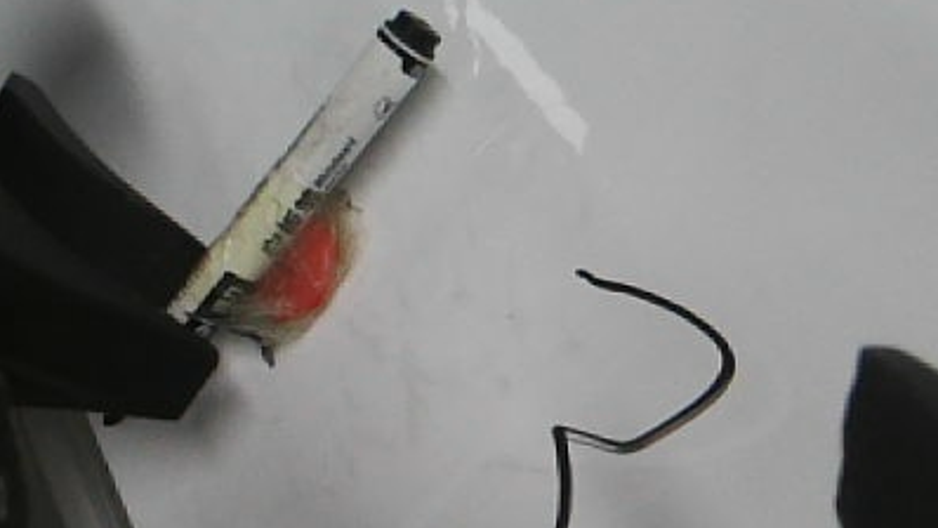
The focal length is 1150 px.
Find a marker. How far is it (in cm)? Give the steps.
Location: (390, 67)
Endpoints: (283, 156), (329, 192)
Apparent span = √((329 − 283)² + (192 − 156)²) = 58 px
Real span ≈ 1.5 cm
Distance from the camera = focal length × real span ÷ apparent span = 1150 × 1.5 ÷ 58 = 29.7 cm
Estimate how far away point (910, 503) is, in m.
0.095
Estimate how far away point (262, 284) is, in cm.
29.6
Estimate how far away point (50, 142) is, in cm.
29.1
